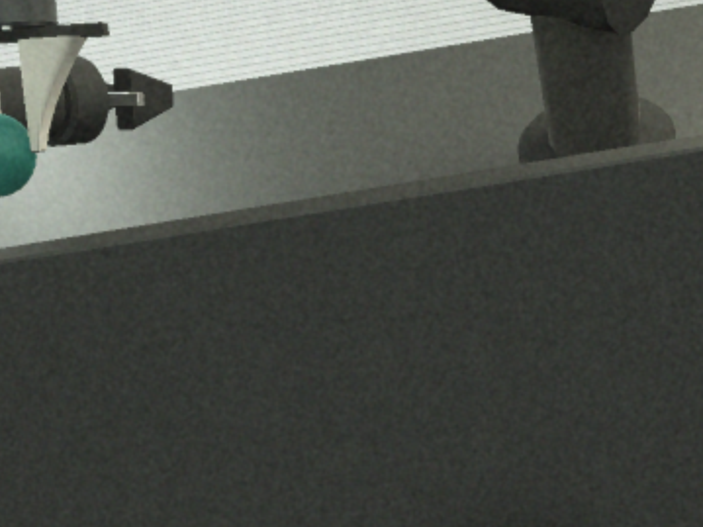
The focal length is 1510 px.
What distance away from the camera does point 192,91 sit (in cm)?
145.1

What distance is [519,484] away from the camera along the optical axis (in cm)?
55.8

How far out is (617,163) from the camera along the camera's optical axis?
18.26 inches

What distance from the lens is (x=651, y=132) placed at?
119.4 cm

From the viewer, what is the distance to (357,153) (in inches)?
51.85

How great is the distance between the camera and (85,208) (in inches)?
52.74

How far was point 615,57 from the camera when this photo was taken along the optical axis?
1.13 metres

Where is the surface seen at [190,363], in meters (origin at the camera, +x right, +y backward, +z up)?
(-0.055, -0.519, -0.034)

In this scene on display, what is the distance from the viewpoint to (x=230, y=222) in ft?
1.58

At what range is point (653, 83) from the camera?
4.281 ft
